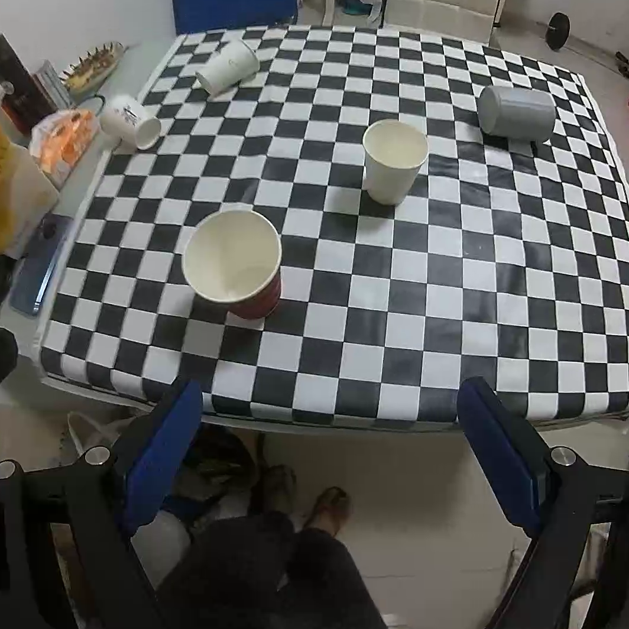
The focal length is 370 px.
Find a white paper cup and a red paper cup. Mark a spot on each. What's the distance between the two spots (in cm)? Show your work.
White paper cup: pixel (392, 160), depth ~ 39.4 cm
Red paper cup: pixel (237, 263), depth ~ 34.6 cm
Difference across the image ~ 20.1 cm
Depth difference = 39.4 - 34.6 = 4.8 cm
Distance = sqrt(difference across the image**2 + depth difference**2) = sqrt(20.1**2 + 4.8**2) = 20.7 cm
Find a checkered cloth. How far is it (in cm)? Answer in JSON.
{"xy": [450, 263], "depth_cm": 42.9}
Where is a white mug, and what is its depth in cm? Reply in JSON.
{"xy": [131, 119], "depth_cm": 45.9}
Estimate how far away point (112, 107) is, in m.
0.46
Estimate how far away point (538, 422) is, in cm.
37.2
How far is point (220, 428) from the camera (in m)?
0.96
